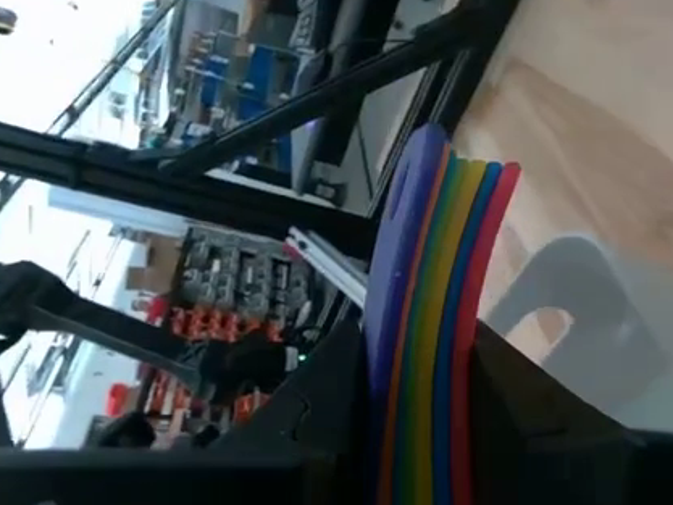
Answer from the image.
Quick one: depth of point (x=2, y=150)?
Answer:
Point (x=2, y=150) sits about 45.9 centimetres away.
How far away from the viewer does point (x=318, y=29) sit?
Answer:
Maybe 91.0 centimetres.
Could you figure out which of point (x=102, y=171) and point (x=204, y=47) is farther away?
Answer:
That's point (x=204, y=47).
Please verify whether the lens is less than 280 centimetres from point (x=71, y=381). Return a boolean.
Answer:
False
